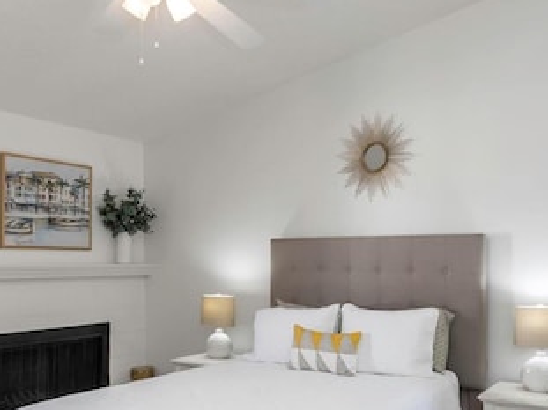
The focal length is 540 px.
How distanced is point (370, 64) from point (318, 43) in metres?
0.40

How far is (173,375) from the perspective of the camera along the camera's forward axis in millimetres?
3092

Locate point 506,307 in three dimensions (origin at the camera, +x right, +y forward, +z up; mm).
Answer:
(1425, 3054, -622)

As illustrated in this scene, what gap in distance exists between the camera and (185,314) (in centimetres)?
488

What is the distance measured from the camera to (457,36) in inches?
137

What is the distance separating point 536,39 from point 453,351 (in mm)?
1979

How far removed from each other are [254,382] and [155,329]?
2.44 metres

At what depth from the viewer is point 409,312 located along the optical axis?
308 cm

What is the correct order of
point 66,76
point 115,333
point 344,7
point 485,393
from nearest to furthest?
point 485,393 → point 344,7 → point 66,76 → point 115,333

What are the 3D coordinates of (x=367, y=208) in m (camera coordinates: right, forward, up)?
(0.67, 3.78, -0.03)

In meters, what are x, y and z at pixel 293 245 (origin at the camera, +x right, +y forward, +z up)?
(0.16, 4.08, -0.31)

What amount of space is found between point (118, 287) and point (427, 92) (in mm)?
3137

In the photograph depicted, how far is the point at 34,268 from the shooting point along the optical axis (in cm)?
435

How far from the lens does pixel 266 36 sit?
3.67 metres

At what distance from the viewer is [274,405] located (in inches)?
93.6

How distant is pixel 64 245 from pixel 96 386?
3.90 ft

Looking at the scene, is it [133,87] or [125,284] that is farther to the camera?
[125,284]

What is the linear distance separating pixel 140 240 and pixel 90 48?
6.74ft

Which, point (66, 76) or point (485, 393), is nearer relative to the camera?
point (485, 393)

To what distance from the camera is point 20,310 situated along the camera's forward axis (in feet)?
14.4

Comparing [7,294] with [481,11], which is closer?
[481,11]

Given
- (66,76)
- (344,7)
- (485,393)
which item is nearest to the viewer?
(485,393)

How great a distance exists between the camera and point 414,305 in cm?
336
